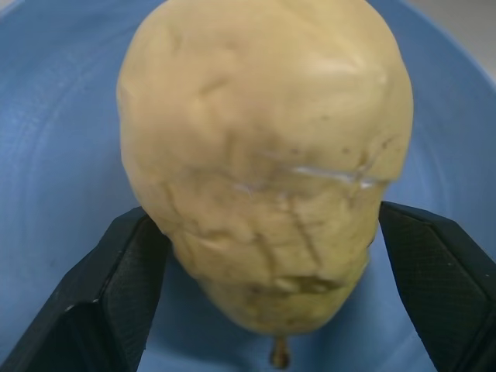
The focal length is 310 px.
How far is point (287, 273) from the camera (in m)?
0.064
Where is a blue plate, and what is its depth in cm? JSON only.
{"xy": [62, 154], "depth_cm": 10.5}
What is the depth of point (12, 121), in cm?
10.2
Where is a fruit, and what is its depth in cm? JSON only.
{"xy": [263, 154], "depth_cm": 5.7}
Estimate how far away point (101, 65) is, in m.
0.116
